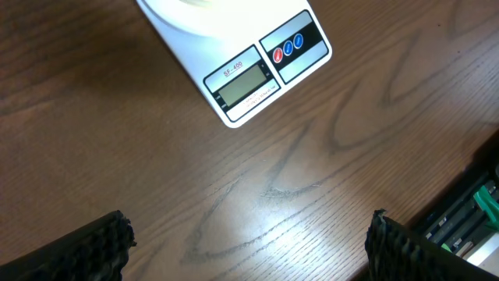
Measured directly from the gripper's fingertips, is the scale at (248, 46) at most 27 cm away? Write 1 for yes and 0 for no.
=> 1
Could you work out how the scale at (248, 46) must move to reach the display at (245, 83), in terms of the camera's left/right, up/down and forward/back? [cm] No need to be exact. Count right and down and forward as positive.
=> 0, 4, 0
